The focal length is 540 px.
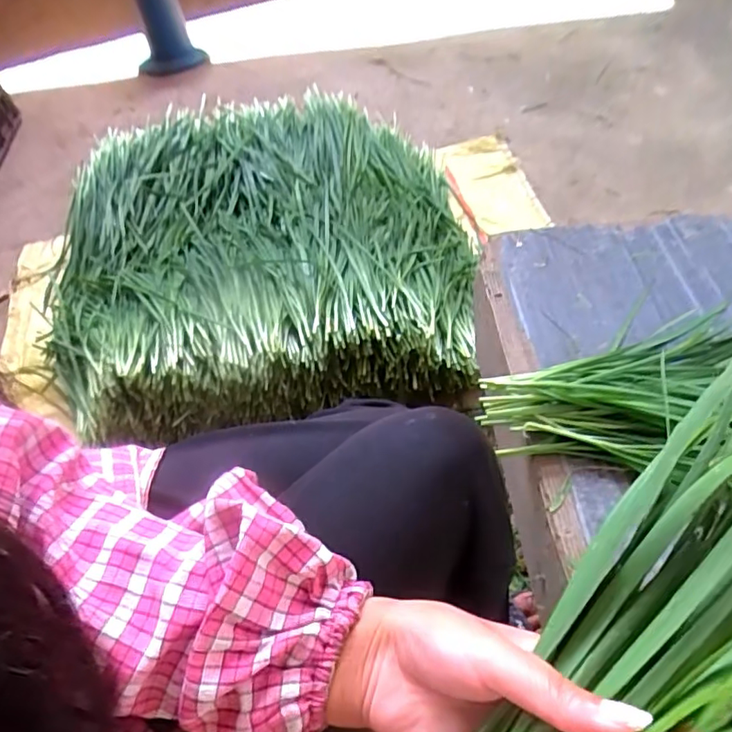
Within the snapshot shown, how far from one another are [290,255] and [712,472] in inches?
28.44

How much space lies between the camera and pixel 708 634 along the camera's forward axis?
190 mm

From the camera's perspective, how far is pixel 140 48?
155.2 cm

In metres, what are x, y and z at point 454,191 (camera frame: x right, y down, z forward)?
(0.213, -0.422, 1.311)

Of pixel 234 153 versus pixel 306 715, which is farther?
pixel 234 153

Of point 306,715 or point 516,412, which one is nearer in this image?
point 306,715

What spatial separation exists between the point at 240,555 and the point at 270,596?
0.081ft

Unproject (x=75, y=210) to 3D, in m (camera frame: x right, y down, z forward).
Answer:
(-0.607, -0.325, 1.134)

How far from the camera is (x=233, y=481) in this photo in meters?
0.26

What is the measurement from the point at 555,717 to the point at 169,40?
5.978ft

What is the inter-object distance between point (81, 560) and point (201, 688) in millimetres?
77

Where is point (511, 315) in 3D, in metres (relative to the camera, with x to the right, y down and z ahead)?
(0.160, -0.056, 0.596)

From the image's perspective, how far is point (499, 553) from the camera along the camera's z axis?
0.30 m

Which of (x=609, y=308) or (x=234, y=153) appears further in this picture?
(x=234, y=153)

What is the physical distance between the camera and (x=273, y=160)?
1.03 metres

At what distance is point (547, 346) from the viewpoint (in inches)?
22.02

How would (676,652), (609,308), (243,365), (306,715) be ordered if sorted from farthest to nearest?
(243,365)
(609,308)
(306,715)
(676,652)

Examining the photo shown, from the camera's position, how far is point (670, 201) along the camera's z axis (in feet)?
3.88

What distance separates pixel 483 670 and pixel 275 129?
1193 millimetres

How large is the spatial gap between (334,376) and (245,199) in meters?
0.43

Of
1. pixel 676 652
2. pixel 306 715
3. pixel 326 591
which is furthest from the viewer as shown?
pixel 326 591

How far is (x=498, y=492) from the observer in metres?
0.30

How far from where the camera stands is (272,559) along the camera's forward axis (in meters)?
0.23
